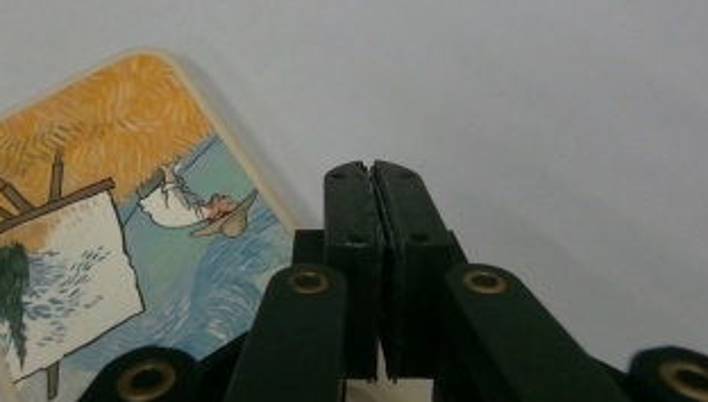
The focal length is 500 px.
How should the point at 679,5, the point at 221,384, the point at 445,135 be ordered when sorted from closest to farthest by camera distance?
the point at 221,384
the point at 445,135
the point at 679,5

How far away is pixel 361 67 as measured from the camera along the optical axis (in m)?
0.166

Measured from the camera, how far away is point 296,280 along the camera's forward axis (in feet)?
0.228

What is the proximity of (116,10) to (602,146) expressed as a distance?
174mm

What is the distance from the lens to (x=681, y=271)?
0.143m

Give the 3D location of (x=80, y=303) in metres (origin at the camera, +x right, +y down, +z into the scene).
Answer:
(-0.067, 0.025, 0.119)

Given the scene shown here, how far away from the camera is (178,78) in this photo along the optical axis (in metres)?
0.148

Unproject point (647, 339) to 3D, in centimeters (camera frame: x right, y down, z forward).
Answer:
(7.7, 3.6, 13.5)

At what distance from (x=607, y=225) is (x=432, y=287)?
94 mm

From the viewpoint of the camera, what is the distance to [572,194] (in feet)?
0.494

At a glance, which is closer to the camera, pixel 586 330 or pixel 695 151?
pixel 586 330

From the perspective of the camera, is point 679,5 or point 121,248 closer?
point 121,248

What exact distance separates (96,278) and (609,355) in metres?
0.132

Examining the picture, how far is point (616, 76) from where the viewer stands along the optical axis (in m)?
0.168

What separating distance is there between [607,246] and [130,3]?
0.179 meters

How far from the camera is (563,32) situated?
175 millimetres

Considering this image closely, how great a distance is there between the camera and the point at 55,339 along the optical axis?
116 millimetres

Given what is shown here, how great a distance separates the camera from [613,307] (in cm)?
13.8

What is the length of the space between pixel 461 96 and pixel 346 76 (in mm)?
39

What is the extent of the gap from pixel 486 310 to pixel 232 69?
0.129 meters

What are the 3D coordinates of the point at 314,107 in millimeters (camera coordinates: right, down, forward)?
(-13, -31, 159)

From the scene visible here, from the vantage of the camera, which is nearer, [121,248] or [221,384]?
[221,384]

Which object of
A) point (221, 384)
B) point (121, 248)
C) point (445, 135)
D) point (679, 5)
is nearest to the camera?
point (221, 384)
